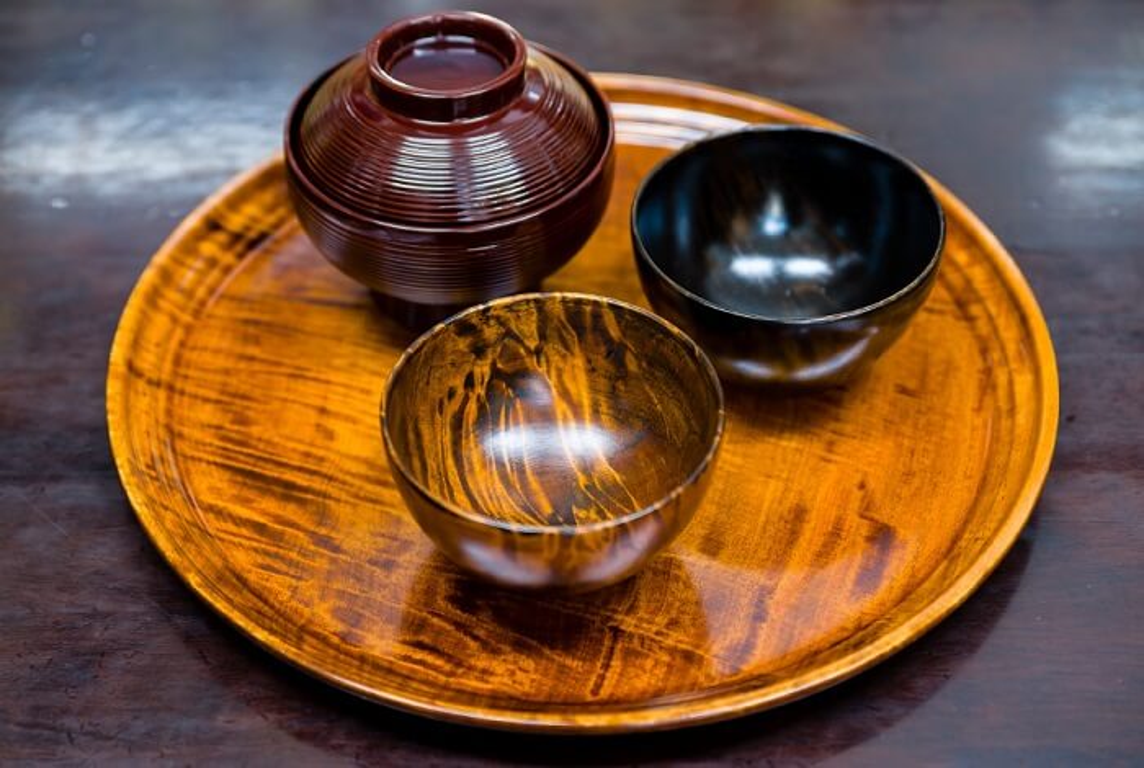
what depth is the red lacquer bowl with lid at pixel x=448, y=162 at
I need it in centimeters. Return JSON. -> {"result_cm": 76.4}
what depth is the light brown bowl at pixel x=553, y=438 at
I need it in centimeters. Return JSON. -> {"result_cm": 77.7}
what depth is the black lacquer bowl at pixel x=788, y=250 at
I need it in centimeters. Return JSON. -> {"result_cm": 86.2}
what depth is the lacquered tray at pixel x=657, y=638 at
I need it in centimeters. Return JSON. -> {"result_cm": 71.2}
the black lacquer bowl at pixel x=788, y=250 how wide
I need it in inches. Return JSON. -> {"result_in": 4.8}
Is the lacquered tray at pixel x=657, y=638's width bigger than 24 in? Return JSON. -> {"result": false}
